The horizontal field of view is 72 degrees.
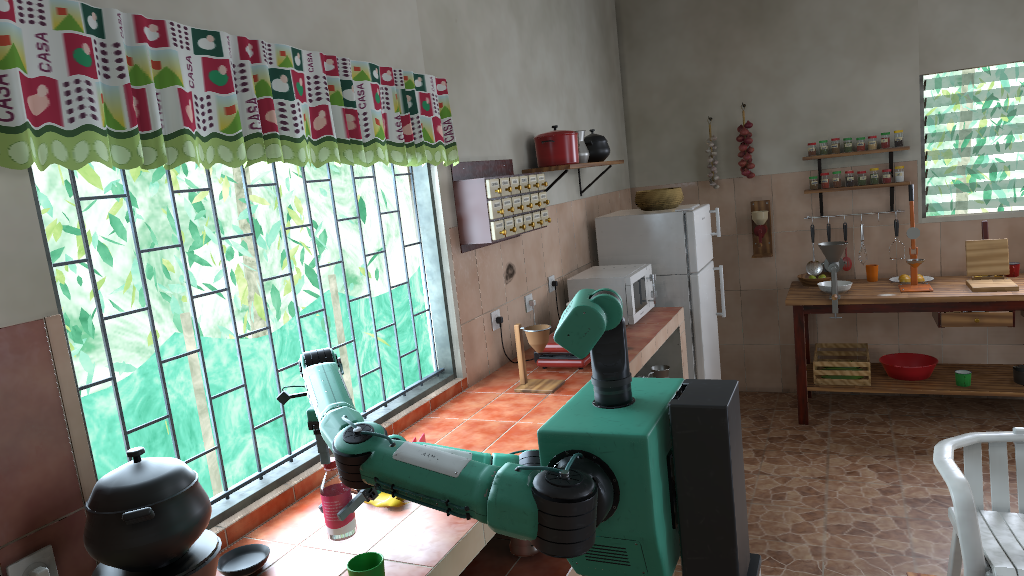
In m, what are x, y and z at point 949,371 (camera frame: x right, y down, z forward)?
(2.751, 0.525, 4.425)

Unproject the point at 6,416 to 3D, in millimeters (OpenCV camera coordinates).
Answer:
(-960, 244, 1337)

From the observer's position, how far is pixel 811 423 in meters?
4.49

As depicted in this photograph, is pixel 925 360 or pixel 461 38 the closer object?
pixel 461 38

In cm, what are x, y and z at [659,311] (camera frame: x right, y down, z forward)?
(84.8, 13.5, 404.5)

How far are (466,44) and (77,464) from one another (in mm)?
2242

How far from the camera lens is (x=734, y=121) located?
4.91m

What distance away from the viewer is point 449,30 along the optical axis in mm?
2914

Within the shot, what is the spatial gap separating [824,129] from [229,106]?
407.6cm

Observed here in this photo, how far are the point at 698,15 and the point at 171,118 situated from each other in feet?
13.57

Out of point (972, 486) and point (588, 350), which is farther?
point (972, 486)

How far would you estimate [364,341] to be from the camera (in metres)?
4.08

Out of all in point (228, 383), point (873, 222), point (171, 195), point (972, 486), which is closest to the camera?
point (171, 195)

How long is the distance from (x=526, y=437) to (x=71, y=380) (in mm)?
1329

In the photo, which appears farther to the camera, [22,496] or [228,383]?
[228,383]

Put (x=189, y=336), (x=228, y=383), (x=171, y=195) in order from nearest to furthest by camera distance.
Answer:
(x=171, y=195) → (x=189, y=336) → (x=228, y=383)

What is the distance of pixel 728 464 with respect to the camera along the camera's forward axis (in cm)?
118.7

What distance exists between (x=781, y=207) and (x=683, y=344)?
1.49 m

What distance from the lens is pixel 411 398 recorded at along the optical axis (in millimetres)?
2628

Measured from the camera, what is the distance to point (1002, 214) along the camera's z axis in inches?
171.52

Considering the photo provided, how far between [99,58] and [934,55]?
15.119 feet

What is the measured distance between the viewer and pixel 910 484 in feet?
11.70

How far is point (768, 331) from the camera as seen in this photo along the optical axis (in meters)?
5.07
